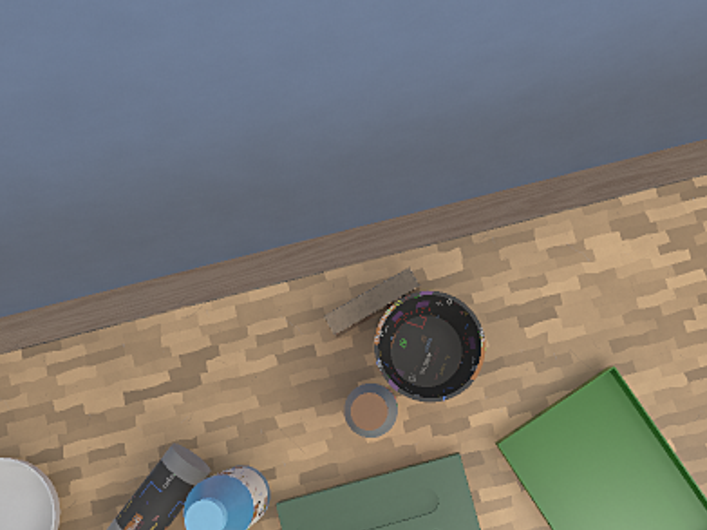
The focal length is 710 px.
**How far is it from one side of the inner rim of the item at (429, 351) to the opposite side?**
9.0 cm

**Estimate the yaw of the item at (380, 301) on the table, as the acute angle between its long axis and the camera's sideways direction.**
29 degrees

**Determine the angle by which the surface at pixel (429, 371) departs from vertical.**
90 degrees

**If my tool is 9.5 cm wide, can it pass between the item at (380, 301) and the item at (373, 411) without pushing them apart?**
no

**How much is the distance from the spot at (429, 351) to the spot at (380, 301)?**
7.2 cm

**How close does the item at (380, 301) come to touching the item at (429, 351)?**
1.3 cm

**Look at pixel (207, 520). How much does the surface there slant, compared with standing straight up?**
90 degrees

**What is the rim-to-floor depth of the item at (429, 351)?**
8.0 cm

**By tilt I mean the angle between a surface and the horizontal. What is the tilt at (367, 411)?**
0 degrees

